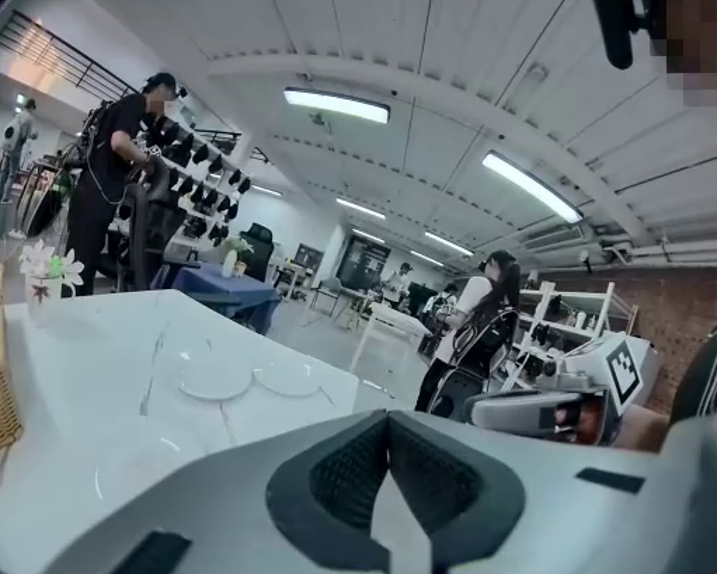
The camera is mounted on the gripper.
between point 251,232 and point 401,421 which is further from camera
Point 251,232.
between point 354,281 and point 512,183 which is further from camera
Point 354,281.
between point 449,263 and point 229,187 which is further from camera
Point 449,263.
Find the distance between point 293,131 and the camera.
Roughly 3.2 meters.
